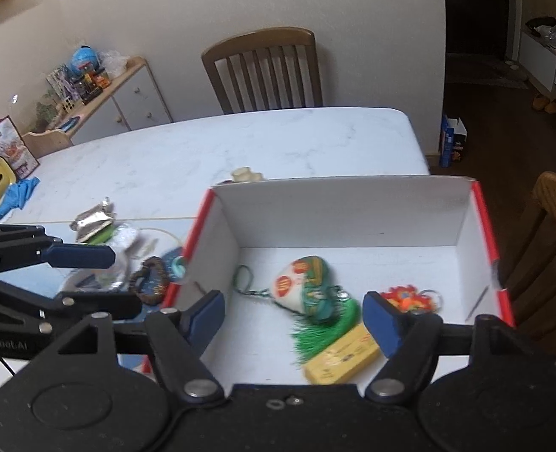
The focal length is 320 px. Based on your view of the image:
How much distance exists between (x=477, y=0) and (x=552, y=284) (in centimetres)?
274.5

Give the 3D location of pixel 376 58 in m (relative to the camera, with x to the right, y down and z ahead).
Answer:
(0.391, -0.679, 1.108)

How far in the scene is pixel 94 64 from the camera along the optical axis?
1127mm

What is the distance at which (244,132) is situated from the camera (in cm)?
60.9

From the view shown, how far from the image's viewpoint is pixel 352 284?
346 mm

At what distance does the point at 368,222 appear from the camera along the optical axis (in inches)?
13.38

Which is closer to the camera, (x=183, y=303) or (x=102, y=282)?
(x=183, y=303)

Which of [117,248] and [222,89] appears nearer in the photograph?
[117,248]

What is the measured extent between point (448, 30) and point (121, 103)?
2.573 metres

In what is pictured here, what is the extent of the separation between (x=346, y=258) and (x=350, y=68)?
1074 millimetres

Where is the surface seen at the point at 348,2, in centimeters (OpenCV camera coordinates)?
(25.1, -83.5, 94.5)

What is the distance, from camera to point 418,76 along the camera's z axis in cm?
113.0

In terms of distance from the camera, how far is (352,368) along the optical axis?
256 mm

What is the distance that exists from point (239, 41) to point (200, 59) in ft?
0.808

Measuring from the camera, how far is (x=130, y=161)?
656mm

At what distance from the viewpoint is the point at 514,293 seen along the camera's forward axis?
19.25 inches

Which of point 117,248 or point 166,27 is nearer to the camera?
point 117,248

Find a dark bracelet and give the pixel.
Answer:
[149,280]
